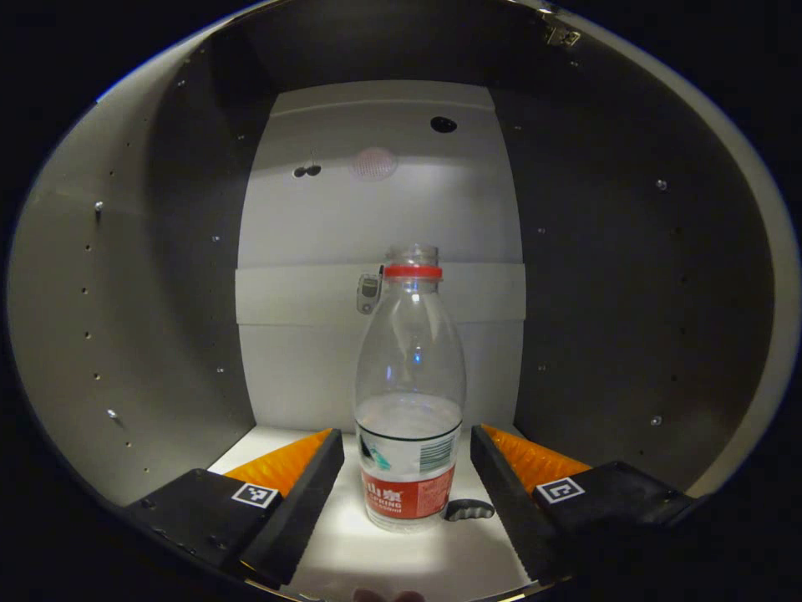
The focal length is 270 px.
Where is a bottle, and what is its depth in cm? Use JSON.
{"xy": [413, 369], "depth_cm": 12.9}
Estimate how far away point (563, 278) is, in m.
0.215
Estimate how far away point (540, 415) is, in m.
0.242
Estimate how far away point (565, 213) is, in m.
0.200
